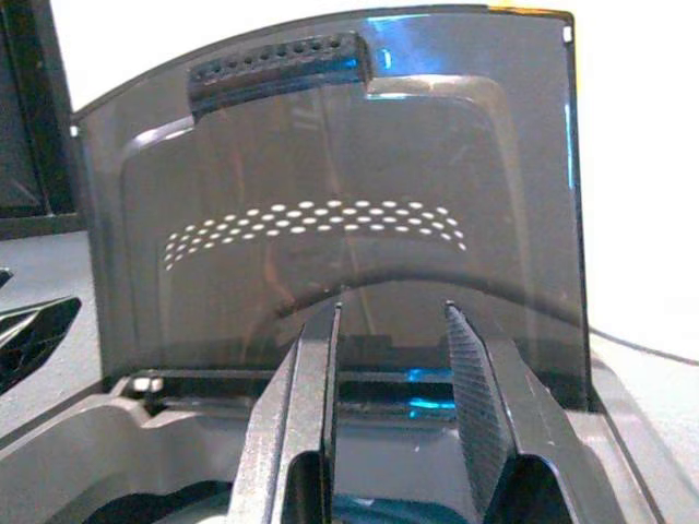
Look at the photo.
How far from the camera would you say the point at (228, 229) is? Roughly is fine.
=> approx. 15 in
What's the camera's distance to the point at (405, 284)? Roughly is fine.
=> approx. 13 in
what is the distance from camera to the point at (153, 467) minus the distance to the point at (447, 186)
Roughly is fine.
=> approx. 3 in
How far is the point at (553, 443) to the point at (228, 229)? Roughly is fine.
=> approx. 13 in
